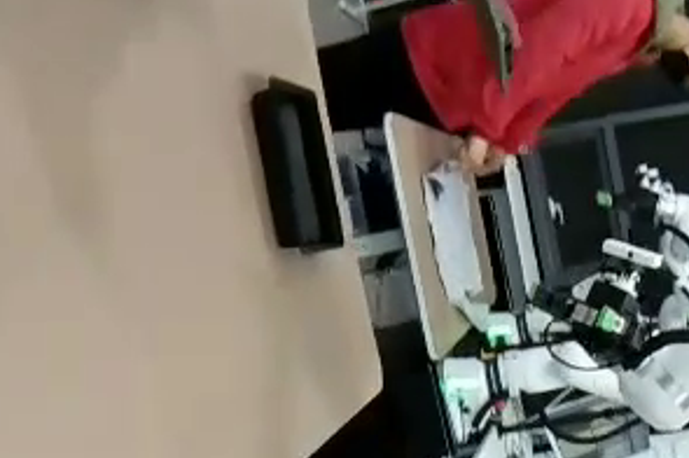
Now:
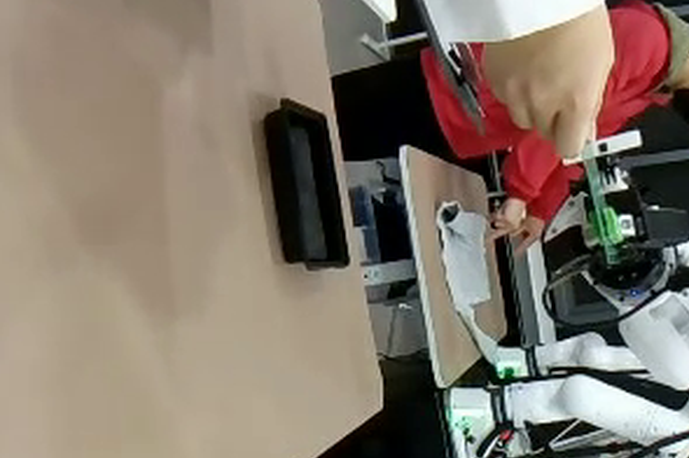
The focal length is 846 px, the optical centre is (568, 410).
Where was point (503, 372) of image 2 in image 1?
[494, 340]
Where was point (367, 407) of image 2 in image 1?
[365, 394]
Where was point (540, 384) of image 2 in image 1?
[533, 351]
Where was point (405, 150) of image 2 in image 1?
[389, 118]
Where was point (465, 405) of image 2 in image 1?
[460, 375]
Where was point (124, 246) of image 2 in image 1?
[115, 245]
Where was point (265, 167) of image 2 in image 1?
[254, 149]
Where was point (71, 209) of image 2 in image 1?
[57, 211]
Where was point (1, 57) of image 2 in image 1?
out of view
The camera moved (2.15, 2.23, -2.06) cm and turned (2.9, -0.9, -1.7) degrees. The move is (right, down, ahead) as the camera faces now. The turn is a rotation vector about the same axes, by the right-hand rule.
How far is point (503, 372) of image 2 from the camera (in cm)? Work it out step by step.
Same point in image 1: (494, 340)
Lens distortion: small
Without the rotation = (494, 340) rotated by (-2.9, 0.9, 1.7) degrees = (509, 381)
Parallax in y = 381 - 372 = 9 px, too small to triangulate
Depth: about 261.9 cm
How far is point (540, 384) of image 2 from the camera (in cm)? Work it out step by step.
Same point in image 1: (533, 351)
Lens distortion: small
Without the rotation = (533, 351) rotated by (-2.9, 0.9, 1.7) degrees = (547, 393)
Parallax in y = 393 - 384 = 9 px, too small to triangulate
Depth: about 209.6 cm
